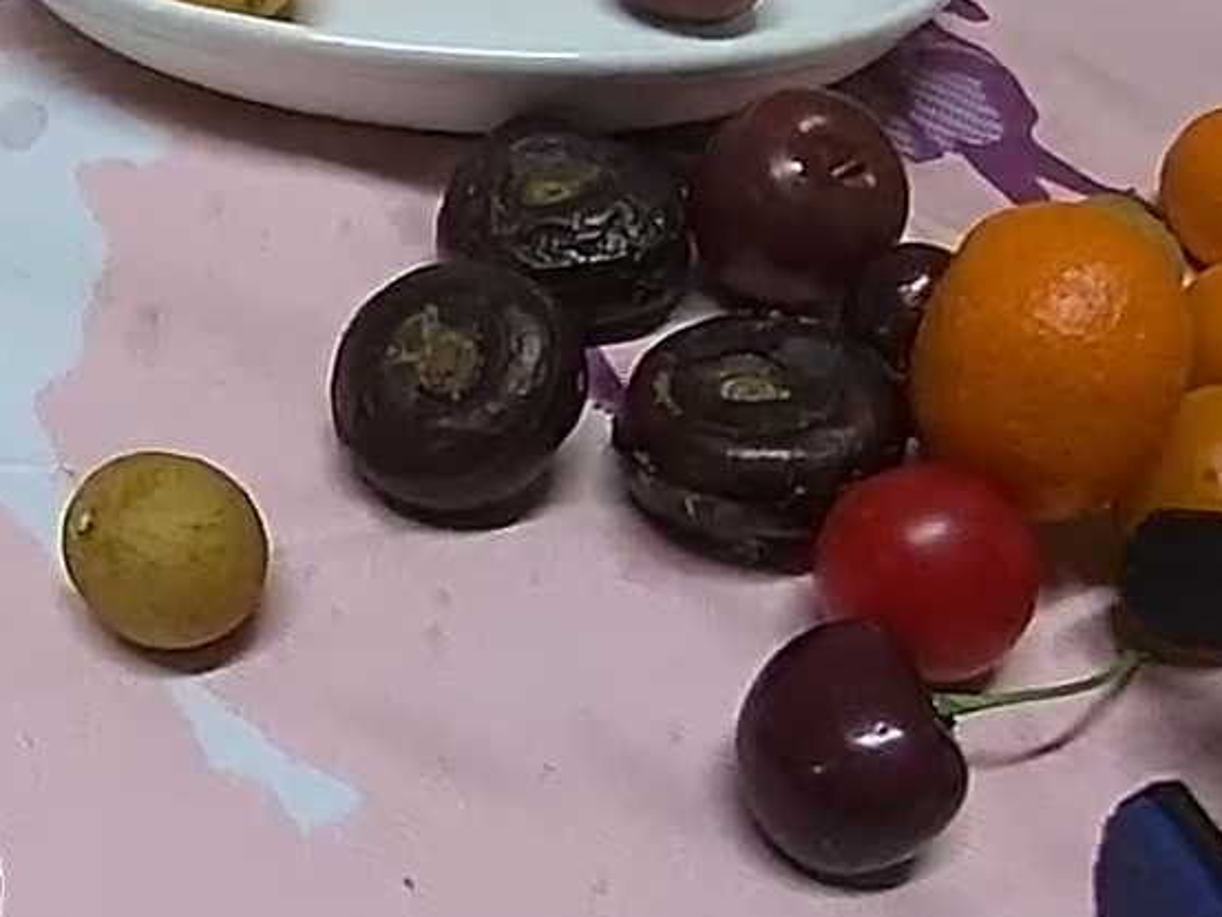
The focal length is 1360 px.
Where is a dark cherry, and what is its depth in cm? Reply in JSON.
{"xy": [849, 770], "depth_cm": 14.8}
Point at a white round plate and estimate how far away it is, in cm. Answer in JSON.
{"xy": [493, 12], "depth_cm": 31.5}
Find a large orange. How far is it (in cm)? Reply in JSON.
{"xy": [1046, 372], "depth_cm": 17.1}
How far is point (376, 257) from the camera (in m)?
0.244
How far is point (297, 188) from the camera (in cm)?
25.7
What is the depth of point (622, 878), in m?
0.156
